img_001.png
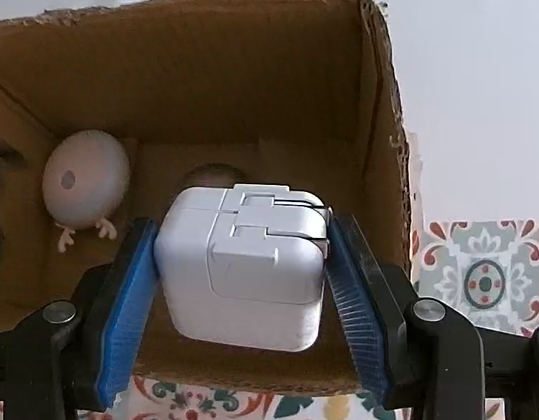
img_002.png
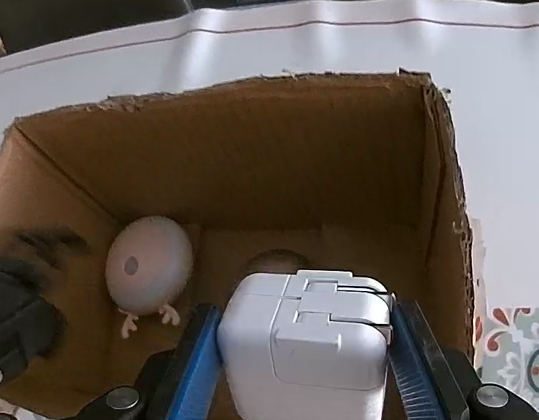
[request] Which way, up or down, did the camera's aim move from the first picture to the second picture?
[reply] Up
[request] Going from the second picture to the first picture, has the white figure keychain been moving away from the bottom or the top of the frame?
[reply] The bottom
